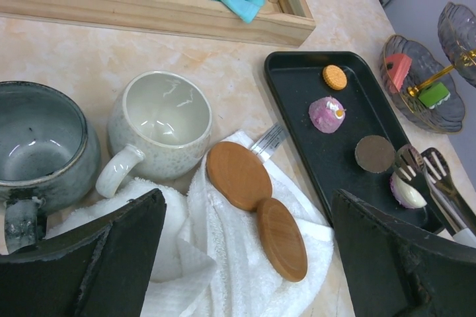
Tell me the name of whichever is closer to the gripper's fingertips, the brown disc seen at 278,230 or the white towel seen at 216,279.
white towel
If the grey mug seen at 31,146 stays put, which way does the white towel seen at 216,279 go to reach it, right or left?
left
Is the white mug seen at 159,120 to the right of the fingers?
No
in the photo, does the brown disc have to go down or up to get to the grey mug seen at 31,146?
up
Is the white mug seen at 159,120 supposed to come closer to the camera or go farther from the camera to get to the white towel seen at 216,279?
closer
